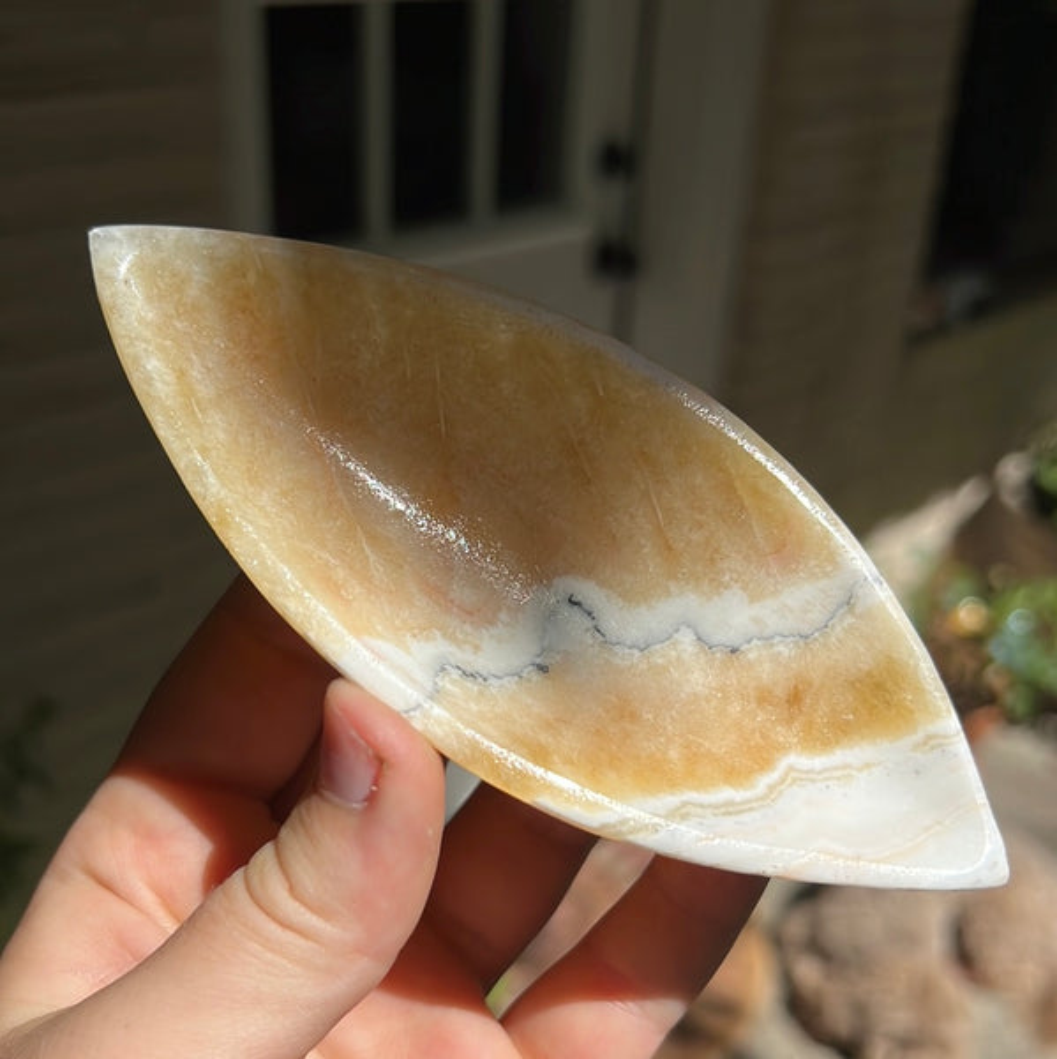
estimated 3D distance, the spot at pixel 652,660 to the spot at pixel 152,246 (inches): 4
range the banded orange calcite dish near 551,558 to the spot at pixel 770,800 (inches): 2
the banded orange calcite dish near 551,558 depth value (inches): 11
distance camera to the spot at pixel 652,660 (inches): 11
camera range to the spot at pixel 226,255 (inches): 11
